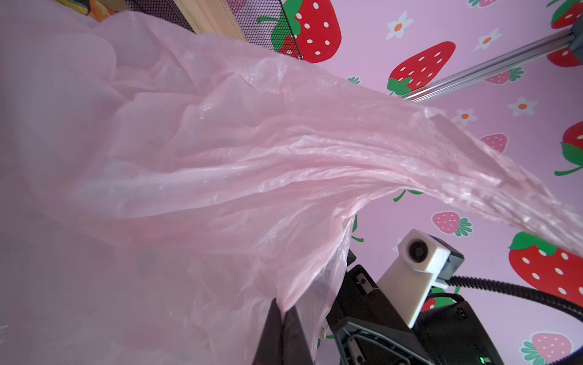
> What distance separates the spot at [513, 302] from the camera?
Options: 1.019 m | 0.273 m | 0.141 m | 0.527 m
0.527 m
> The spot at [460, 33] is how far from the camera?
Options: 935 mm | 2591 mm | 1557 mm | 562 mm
562 mm
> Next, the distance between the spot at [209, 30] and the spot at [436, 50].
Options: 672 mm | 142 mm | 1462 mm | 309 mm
672 mm
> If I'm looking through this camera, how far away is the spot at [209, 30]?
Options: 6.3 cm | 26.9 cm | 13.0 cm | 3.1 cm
26.9 cm
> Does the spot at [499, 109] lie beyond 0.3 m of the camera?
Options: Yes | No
Yes
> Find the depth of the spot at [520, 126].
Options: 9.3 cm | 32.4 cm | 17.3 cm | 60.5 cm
60.5 cm
